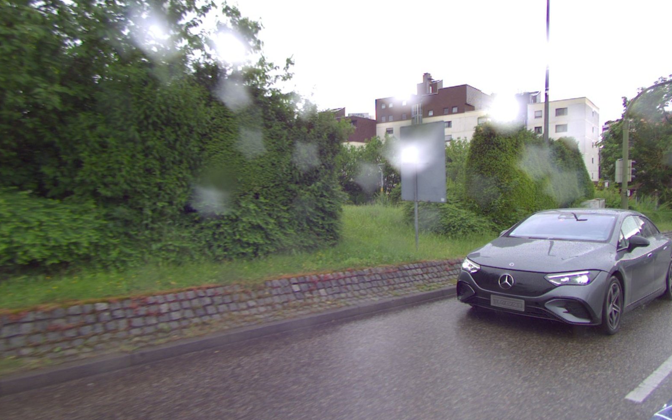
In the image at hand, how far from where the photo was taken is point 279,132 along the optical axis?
26.7 feet

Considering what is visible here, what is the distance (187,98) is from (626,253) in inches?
258

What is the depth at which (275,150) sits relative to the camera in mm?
7916

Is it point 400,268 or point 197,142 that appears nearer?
point 197,142

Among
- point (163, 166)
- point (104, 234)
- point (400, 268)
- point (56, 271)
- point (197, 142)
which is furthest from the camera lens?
point (400, 268)

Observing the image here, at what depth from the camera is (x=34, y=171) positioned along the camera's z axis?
21.1ft

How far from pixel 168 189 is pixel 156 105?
1268 mm

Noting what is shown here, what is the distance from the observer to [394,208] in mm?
14333

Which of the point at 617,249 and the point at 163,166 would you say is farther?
the point at 163,166

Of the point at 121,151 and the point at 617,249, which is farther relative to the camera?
the point at 121,151

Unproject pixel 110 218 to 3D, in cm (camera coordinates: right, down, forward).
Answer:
(-320, 12, 598)

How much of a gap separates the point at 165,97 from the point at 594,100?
8556 cm

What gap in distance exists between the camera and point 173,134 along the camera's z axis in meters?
6.54

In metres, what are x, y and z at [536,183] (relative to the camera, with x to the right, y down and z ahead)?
(6.07, -0.78, 13.06)

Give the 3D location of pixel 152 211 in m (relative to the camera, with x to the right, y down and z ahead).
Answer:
(-2.82, 0.03, 6.46)

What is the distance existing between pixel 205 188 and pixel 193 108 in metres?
1.27

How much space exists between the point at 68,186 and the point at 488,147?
10473 mm

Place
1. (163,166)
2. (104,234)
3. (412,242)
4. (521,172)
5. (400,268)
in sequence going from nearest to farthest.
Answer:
(104,234) → (163,166) → (400,268) → (412,242) → (521,172)

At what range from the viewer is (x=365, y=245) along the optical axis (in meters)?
9.11

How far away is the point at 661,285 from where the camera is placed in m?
6.80

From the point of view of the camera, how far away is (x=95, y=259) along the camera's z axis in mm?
5738

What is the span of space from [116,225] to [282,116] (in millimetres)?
3806

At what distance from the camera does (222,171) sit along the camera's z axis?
7.13 metres
